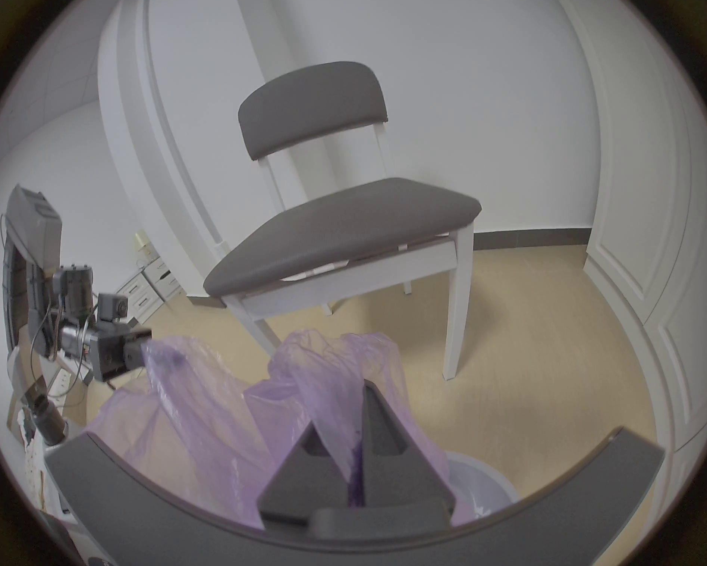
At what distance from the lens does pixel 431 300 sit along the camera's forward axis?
0.675m

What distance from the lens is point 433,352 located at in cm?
51.3

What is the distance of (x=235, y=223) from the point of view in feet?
2.642

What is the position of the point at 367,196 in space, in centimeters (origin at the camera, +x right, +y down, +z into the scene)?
(2.5, -15.6, 32.9)

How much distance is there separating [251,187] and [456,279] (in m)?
0.781

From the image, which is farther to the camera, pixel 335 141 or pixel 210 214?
pixel 210 214

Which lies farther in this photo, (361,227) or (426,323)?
(426,323)

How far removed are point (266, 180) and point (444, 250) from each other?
1.633 ft

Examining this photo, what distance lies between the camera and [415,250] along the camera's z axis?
232 millimetres

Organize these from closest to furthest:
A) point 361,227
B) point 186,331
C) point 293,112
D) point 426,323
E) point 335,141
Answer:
1. point 361,227
2. point 293,112
3. point 426,323
4. point 335,141
5. point 186,331

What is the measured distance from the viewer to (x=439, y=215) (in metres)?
0.190

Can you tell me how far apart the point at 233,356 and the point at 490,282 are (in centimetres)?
108.9

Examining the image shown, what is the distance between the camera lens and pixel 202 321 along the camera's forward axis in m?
1.044

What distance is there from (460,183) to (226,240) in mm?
1146

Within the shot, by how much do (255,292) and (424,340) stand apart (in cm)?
48.9

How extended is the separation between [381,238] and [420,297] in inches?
22.18

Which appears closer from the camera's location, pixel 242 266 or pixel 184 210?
pixel 242 266

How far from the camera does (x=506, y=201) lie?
0.649 meters

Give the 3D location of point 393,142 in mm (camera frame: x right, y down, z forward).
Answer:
(161, -560, 658)

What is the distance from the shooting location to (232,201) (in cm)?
73.2

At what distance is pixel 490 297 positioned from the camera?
1.942 feet

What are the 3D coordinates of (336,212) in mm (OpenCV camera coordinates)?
(-27, -111, 294)

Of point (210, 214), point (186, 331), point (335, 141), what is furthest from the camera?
point (186, 331)
